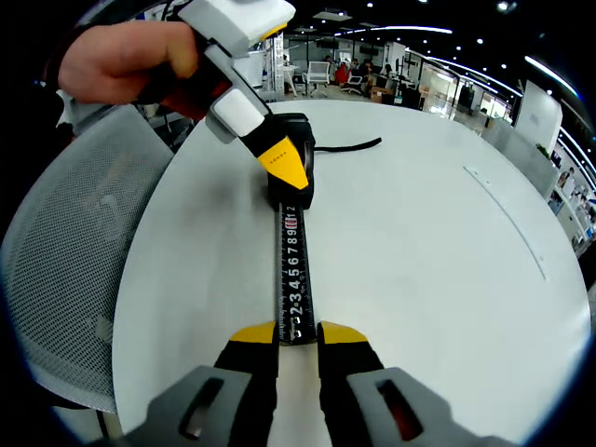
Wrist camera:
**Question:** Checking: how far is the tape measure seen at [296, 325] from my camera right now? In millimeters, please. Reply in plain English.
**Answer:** The camera sees the tape measure seen at [296, 325] at a depth of 112 mm.

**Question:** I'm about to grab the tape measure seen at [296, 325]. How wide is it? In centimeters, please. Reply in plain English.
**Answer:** The estimated width of the tape measure seen at [296, 325] is 2.3 cm.

